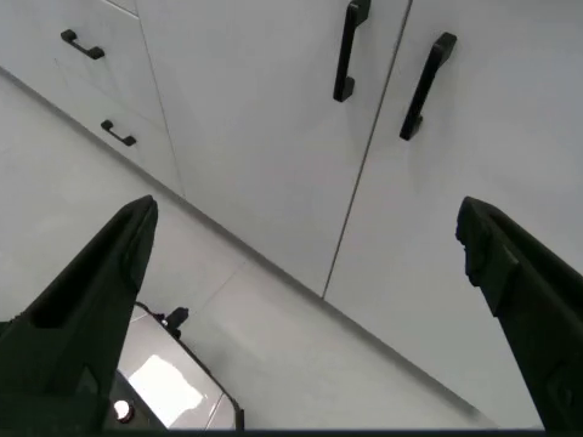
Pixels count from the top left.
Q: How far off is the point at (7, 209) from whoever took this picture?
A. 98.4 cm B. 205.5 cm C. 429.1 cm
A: A
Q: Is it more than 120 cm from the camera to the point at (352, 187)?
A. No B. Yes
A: A
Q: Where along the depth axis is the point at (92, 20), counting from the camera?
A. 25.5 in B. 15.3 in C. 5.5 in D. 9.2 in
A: A
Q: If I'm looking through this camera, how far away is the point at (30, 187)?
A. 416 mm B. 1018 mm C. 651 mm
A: B
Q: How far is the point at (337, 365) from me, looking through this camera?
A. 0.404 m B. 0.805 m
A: B
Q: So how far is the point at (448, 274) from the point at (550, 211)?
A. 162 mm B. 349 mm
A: A
